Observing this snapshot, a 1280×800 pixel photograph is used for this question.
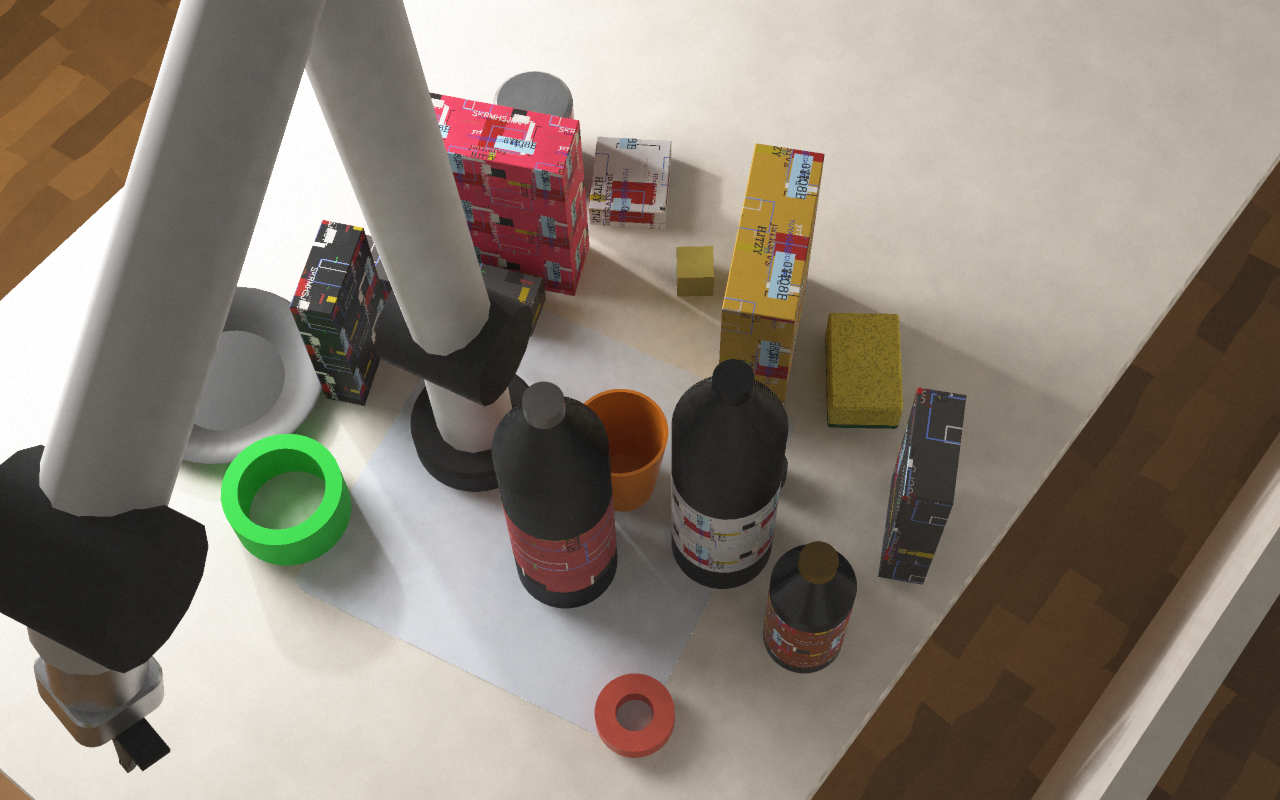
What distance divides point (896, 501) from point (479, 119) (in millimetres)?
475

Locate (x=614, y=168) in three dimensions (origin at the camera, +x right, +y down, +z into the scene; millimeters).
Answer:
(-24, -222, 1627)

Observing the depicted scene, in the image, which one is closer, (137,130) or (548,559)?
(548,559)

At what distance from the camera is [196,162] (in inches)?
33.02

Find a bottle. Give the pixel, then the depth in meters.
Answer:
(808,607), 1.312 meters

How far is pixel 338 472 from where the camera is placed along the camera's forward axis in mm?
1466

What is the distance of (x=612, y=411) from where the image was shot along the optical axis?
1.459 metres

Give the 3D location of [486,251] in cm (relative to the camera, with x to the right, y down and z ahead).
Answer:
(-14.1, -13.6, 156.1)

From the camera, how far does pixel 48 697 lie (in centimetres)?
99.0

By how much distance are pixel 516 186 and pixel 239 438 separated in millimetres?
343

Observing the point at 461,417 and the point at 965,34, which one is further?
the point at 965,34

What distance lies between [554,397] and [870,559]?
0.403 m

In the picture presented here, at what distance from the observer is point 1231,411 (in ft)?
8.194

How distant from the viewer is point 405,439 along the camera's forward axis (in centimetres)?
153.3

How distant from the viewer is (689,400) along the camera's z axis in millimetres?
1261

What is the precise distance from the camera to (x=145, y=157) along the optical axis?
0.847 meters

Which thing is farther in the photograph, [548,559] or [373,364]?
[373,364]

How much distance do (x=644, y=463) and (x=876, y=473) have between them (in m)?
0.207
